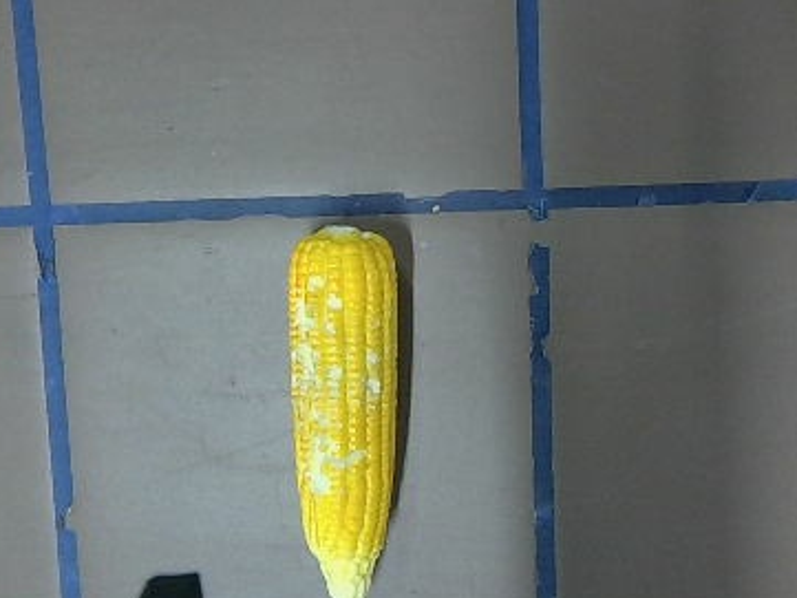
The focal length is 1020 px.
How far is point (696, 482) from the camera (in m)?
0.503
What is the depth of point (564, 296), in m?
0.494
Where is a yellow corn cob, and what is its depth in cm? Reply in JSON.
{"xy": [343, 301], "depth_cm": 44.5}
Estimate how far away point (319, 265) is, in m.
0.448
